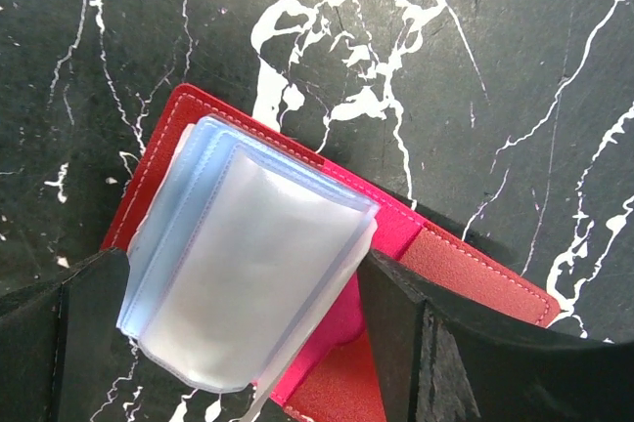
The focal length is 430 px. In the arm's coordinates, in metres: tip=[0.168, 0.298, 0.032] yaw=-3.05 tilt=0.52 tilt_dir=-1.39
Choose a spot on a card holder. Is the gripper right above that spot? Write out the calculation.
Card holder: pixel (250, 242)
Going straight down, the gripper lands at: (239, 258)
Error right in the picture ≈ 0.005 m
Error up in the picture ≈ 0.007 m
Picture right, in the arm's axes = (cos(yaw), sin(yaw)) = (cos(-3.05), sin(-3.05)) = (-0.996, -0.091)
Picture up, in the arm's axes = (-sin(yaw), cos(yaw)) = (0.091, -0.996)
Move = error right * picture right + error up * picture up = 0.005 * (-0.996, -0.091) + 0.007 * (0.091, -0.996) = (-0.004, -0.007) m
New position = tip + move = (0.168, 0.298) + (-0.004, -0.007) = (0.164, 0.291) m
Length of the move = sqrt((-0.004)^2 + (-0.007)^2) = 0.008 m
Lined up (within 0.02 m)? 0.008 < 0.02, so yes
